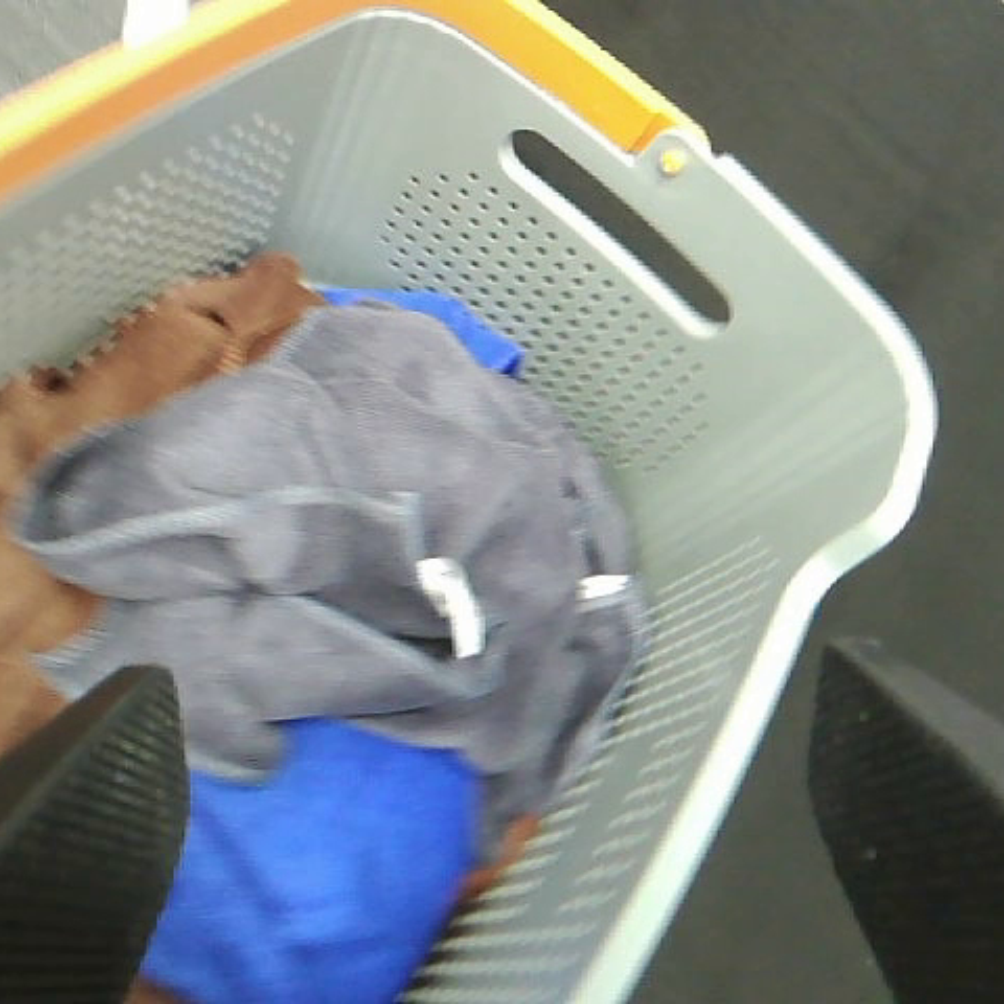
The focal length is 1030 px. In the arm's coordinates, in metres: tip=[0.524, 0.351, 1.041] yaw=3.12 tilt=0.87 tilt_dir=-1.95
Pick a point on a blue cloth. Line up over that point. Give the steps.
Blue cloth: pixel (488, 346)
Spot straight below the gripper: (139, 871)
Error right in the image ≈ 0.117 m
Error up in the image ≈ 0.225 m
Image right, in the arm's axes = (cos(yaw), sin(yaw)) = (cos(3.12), sin(3.12)) = (-1.000, 0.022)
Image up, in the arm's axes = (-sin(yaw), cos(yaw)) = (-0.022, -1.000)
Move = error right × image right + error up × image up = 0.117 × (-1.000, 0.022) + 0.225 × (-0.022, -1.000) = (-0.122, -0.222) m
Target = tip + move = (0.524, 0.351) + (-0.122, -0.222) = (0.402, 0.129) m
Distance to move = √((-0.122)² + (-0.222)²) = 0.253 m
Already lined up (within 0.02 m)? 0.253 ≥ 0.02, so no
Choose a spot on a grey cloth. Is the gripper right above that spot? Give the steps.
Grey cloth: pixel (252, 523)
Spot straight below the gripper: (139, 871)
Error right in the image ≈ 0.007 m
Error up in the image ≈ 0.096 m
Image right, in the arm's axes = (cos(yaw), sin(yaw)) = (cos(3.12), sin(3.12)) = (-1.000, 0.022)
Image up, in the arm's axes = (-sin(yaw), cos(yaw)) = (-0.022, -1.000)
Move = error right × image right + error up × image up = 0.007 × (-1.000, 0.022) + 0.096 × (-0.022, -1.000) = (-0.009, -0.096) m
Target = tip + move = (0.524, 0.351) + (-0.009, -0.096) = (0.515, 0.255) m
Distance to move = √((-0.009)² + (-0.096)²) = 0.096 m
Lined up (within 0.02 m)? 0.096 ≥ 0.02, so no
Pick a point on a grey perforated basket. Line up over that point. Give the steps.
Grey perforated basket: pixel (764, 438)
Spot straight below the gripper: (139, 871)
Error right in the image ≈ 0.209 m
Error up in the image ≈ 0.163 m
Image right, in the arm's axes = (cos(yaw), sin(yaw)) = (cos(3.12), sin(3.12)) = (-1.000, 0.022)
Image up, in the arm's axes = (-sin(yaw), cos(yaw)) = (-0.022, -1.000)
Move = error right × image right + error up × image up = 0.209 × (-1.000, 0.022) + 0.163 × (-0.022, -1.000) = (-0.213, -0.158) m
Target = tip + move = (0.524, 0.351) + (-0.213, -0.158) = (0.311, 0.193) m
Distance to move = √((-0.213)² + (-0.158)²) = 0.265 m
Already lined up (within 0.02 m)? 0.265 ≥ 0.02, so no
